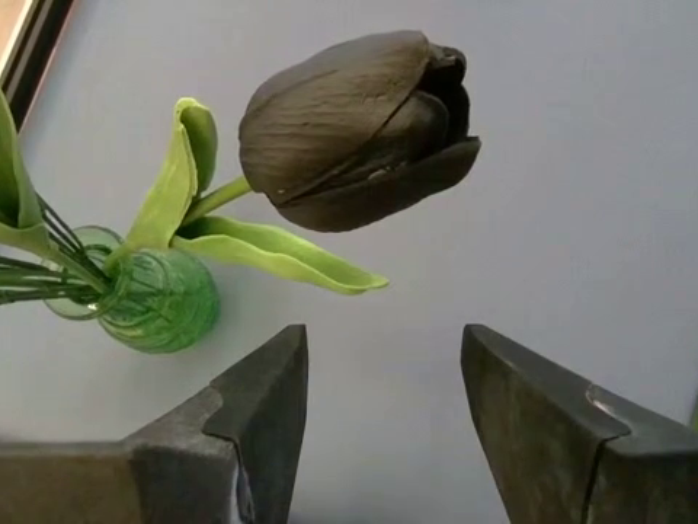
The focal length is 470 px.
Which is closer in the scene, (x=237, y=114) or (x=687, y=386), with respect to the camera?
(x=687, y=386)

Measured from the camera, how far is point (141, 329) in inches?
11.20

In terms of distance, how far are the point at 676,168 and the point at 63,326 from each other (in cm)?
49.5

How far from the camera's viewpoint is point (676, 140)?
0.383m

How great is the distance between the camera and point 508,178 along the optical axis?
37.9 cm

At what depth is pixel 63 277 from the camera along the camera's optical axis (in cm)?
22.4

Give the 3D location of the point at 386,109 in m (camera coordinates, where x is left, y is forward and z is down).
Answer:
(-0.006, 0.075, -0.024)

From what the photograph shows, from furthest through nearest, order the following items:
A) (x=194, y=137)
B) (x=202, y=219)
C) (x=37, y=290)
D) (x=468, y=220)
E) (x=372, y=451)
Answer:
(x=468, y=220), (x=372, y=451), (x=37, y=290), (x=202, y=219), (x=194, y=137)

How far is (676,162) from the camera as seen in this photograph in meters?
0.378

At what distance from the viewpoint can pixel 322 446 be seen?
328 millimetres

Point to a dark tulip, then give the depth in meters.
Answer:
[359,133], 0.077 meters

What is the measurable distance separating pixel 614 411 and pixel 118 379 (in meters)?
0.352

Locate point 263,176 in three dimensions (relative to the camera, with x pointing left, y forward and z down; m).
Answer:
(0.016, 0.089, -0.016)

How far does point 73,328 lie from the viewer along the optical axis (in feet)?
1.158

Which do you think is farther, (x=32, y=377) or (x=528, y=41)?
(x=528, y=41)

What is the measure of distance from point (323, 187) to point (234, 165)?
320mm

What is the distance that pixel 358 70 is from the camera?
76mm

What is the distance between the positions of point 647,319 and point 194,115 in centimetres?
35.5
